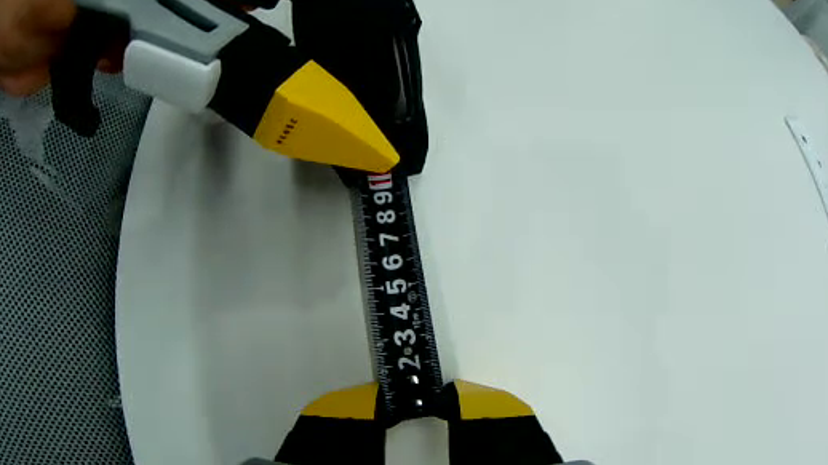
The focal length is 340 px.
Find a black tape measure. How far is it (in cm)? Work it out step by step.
Position in the image: (400, 323)
Opposite edges: (364, 302), (426, 291)
Apparent span = sqrt((426 - 364)**2 + (302 - 291)**2) = 63 px
True span ~ 2.3 cm
Depth = focal length * true span / apparent span = 340 * 2.3 / 63 = 12.4 cm
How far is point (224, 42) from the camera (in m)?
0.077
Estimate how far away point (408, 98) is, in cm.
11.8
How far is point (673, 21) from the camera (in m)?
0.213
